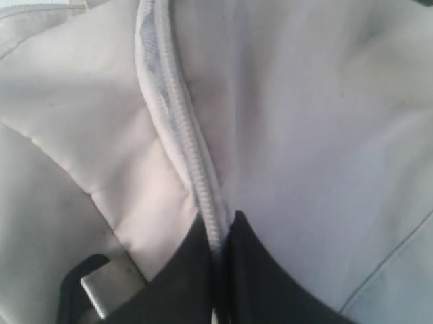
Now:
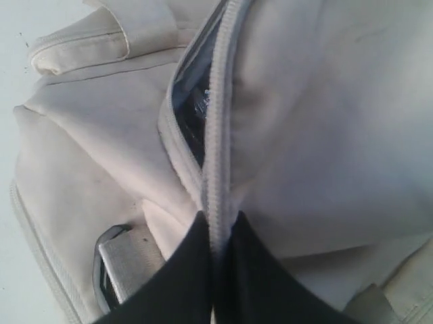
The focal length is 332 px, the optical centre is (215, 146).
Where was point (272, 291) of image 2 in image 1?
on the gripper
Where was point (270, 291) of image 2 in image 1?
on the gripper
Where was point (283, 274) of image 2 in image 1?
on the gripper
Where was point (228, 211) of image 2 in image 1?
moved
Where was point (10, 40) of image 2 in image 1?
out of view
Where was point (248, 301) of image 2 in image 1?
on the gripper
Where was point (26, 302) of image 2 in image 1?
out of view
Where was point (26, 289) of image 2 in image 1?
out of view
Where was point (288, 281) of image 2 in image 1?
on the gripper
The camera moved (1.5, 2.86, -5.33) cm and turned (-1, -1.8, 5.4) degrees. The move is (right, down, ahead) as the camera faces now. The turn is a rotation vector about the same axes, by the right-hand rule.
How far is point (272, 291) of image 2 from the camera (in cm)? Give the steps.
Match in image 1: it moves with the camera, so can't triangulate
Estimated depth ≈ 7.1 cm
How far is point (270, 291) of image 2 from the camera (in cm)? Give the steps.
Match in image 1: it moves with the camera, so can't triangulate
Estimated depth ≈ 7.1 cm
